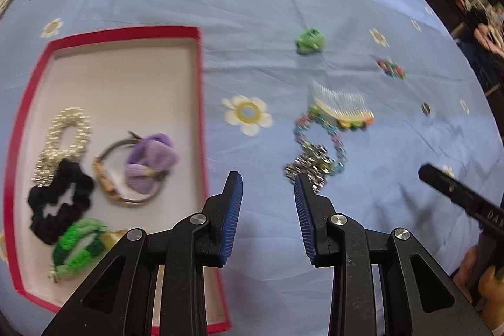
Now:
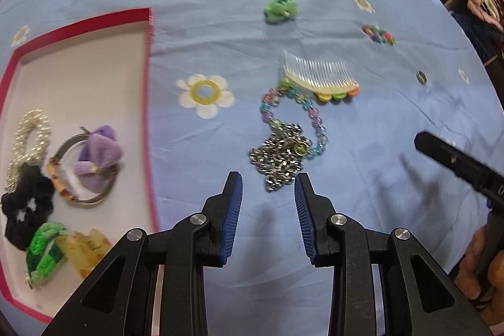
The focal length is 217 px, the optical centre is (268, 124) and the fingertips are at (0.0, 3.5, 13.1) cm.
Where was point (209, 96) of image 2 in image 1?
[252, 116]
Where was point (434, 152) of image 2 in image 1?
[434, 182]
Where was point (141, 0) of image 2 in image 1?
[182, 15]
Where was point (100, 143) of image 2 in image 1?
[158, 149]
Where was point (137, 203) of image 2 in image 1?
[186, 206]
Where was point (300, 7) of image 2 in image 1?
[326, 39]
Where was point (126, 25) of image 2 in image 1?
[172, 39]
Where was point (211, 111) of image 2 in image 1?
[253, 129]
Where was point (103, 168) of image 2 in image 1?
[158, 172]
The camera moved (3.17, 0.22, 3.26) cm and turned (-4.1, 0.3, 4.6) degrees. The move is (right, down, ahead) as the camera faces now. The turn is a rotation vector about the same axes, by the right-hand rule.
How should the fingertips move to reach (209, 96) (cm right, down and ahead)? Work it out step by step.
Match in image 1: (252, 116)
Lens distortion: small
Without the rotation = (252, 116) rotated by (4.1, -0.3, -4.6) degrees = (250, 102)
Shift in x = 250 - 209 = 41 px
Pixels from centre = 250 - 268 = -18 px
Depth = (focal length * move right - pixels from centre * move ahead) / shift = (217 * 3.17 - (-18) * 3.26) / 41 = (687.89 - (-58.68)) / 41 = 746.57 / 41 = 18.2 cm
Right of the camera ≈ -5.1 cm
Down from the camera ≈ -2.5 cm
From the fingertips = (right, down, depth) - fingertips = (-5.1, -2.5, 18.2) - (0.0, 3.5, 13.1) = (-5.1, -6.0, 5.1) cm
Between the fingers? no
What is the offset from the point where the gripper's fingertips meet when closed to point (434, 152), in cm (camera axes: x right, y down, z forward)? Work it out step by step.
Match in image 1: (434, 182)
Lens distortion: too large to triangulate
Depth ≈ 13.1 cm
Right of the camera ≈ 13.0 cm
Down from the camera ≈ 2.2 cm
From the fingertips = (right, down, depth) - fingertips = (13.0, 2.2, 13.1) - (0.0, 3.5, 13.1) = (13.0, -1.3, 0.0) cm
Between the fingers? no
